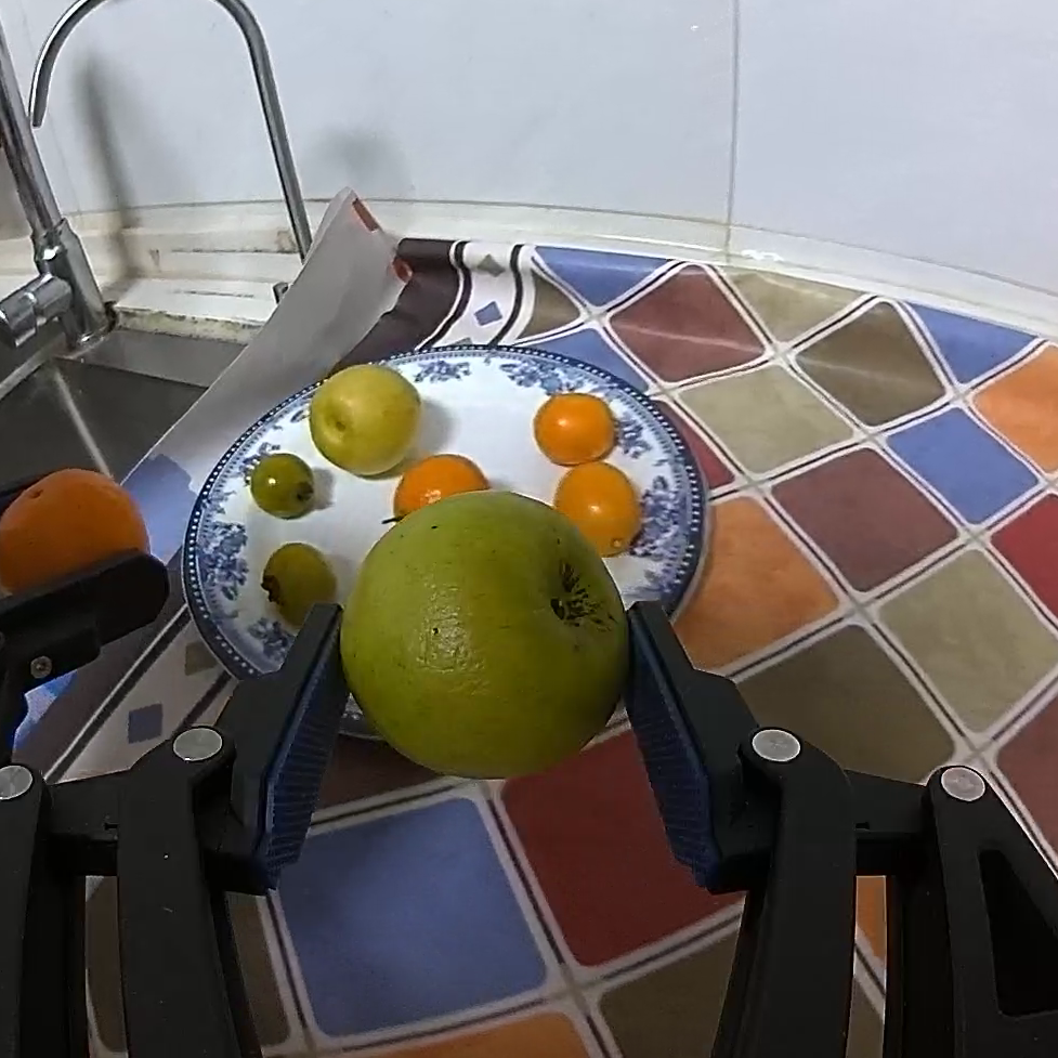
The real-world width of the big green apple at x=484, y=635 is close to 46 millimetres.
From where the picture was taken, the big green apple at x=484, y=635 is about 91 millimetres away.
